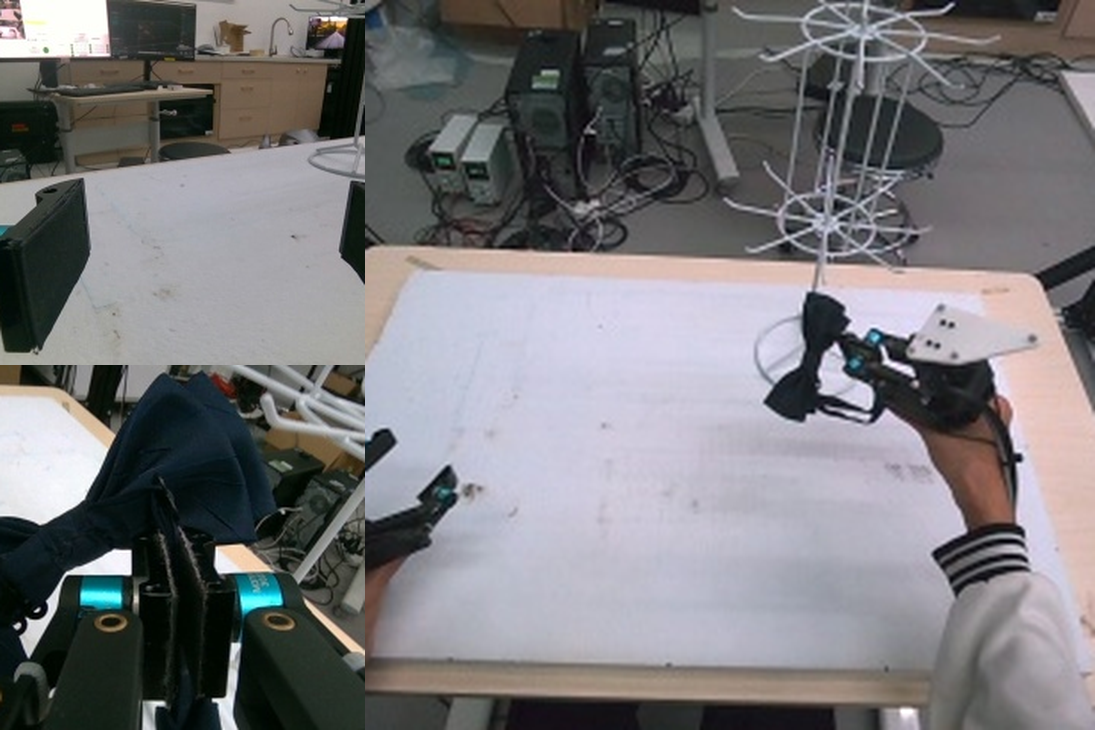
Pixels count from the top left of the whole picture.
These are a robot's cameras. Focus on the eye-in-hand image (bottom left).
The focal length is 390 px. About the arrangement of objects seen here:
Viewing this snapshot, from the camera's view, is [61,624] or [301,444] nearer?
[61,624]

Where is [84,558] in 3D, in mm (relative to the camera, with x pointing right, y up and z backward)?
(-33, -4, -127)

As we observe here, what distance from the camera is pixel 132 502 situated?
0.12m

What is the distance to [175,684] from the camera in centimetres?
9.0

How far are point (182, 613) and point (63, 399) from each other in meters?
0.71

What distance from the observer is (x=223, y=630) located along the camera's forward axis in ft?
0.27

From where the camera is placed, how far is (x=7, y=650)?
5.14 inches

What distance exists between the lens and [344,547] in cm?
204.9

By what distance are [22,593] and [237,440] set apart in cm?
9.1

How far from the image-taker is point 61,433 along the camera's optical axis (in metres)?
0.54

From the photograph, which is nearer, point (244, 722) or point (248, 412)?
point (244, 722)

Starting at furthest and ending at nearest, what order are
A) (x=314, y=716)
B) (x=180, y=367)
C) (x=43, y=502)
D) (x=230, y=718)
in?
(x=180, y=367), (x=43, y=502), (x=230, y=718), (x=314, y=716)

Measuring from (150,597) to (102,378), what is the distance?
1490mm

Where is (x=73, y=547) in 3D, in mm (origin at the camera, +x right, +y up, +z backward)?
(-36, 0, -125)

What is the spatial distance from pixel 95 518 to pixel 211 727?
70 millimetres

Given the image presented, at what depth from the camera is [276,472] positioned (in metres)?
1.54

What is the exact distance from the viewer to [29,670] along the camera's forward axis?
0.06 meters

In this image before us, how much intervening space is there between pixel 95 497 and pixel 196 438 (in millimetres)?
39

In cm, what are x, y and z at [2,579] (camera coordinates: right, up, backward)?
(-6.1, -1.1, -12.3)

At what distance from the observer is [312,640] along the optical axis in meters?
0.07

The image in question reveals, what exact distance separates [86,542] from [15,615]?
3.8 centimetres

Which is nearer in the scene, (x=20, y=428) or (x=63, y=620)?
(x=63, y=620)

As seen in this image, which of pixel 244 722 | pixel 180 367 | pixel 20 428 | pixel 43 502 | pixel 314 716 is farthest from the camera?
pixel 180 367
